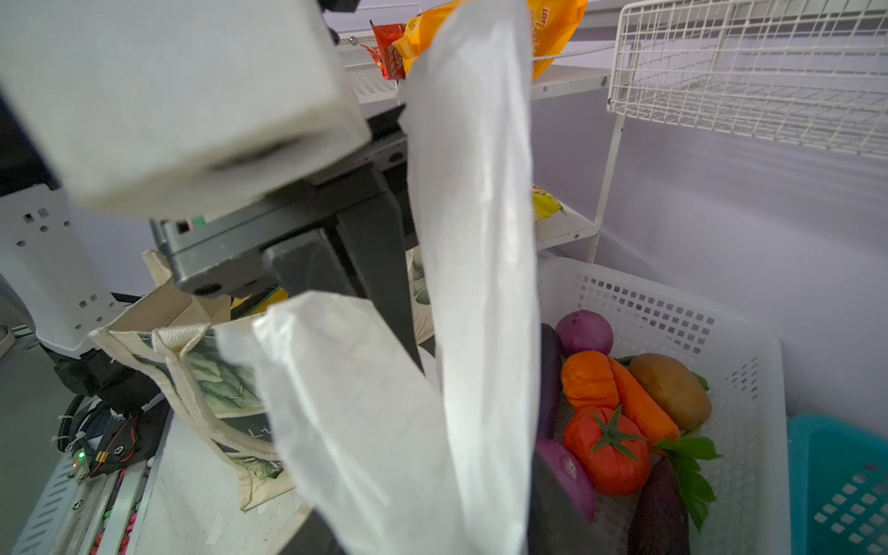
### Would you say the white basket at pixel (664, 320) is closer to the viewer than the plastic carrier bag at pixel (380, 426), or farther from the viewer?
Farther

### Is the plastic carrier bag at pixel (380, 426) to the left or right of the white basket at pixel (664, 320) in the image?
Left

